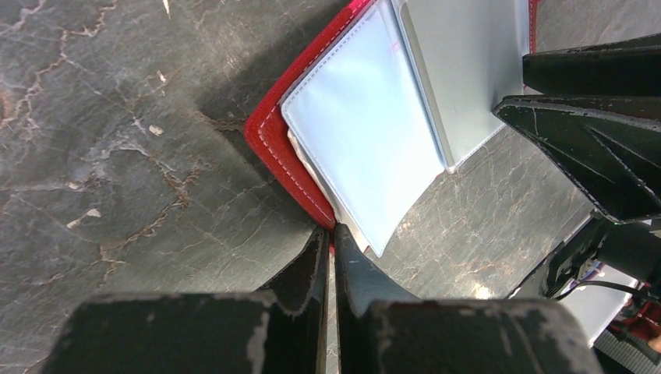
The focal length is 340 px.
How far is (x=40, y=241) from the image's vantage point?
97mm

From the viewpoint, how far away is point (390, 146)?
0.14 meters

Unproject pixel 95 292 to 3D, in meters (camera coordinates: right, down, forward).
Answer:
(-0.080, 0.035, 0.111)

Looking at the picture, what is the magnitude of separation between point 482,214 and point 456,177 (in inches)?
2.15

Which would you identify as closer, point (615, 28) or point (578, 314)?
point (615, 28)

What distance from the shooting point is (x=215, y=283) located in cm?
13.6

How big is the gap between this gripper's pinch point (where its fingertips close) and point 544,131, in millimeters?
109

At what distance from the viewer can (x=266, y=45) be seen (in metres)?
0.11

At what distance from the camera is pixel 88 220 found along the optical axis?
10.1 centimetres

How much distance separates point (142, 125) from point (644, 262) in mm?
479

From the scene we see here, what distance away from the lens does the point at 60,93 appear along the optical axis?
8.6cm

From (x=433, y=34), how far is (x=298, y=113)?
0.221ft

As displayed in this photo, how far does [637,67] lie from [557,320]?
0.16 meters

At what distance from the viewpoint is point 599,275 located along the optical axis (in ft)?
1.44

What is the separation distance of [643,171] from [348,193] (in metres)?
0.13

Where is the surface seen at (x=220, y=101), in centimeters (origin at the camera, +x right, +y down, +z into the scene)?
(-3.7, -2.8, 10.9)

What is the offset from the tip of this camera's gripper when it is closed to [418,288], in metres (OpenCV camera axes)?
(0.058, 0.050, 0.080)

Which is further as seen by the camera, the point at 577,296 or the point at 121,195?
the point at 577,296

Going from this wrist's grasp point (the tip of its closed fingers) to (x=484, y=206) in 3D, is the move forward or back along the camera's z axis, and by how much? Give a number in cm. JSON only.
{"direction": "forward", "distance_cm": 8.5}

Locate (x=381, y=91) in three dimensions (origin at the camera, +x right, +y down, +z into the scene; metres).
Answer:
(0.017, -0.037, 0.129)

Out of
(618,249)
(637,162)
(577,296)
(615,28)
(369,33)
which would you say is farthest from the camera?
(577,296)

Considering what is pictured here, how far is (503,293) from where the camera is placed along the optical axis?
32.4 centimetres

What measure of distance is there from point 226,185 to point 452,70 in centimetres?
10.5

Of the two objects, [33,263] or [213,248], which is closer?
[33,263]

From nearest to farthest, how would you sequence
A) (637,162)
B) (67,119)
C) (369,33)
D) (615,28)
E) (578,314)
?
(67,119) < (369,33) < (637,162) < (615,28) < (578,314)

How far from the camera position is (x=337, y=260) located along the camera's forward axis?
10.3 centimetres

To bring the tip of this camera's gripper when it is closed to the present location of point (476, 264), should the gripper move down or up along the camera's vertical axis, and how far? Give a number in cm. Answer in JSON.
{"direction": "down", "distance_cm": 4.2}
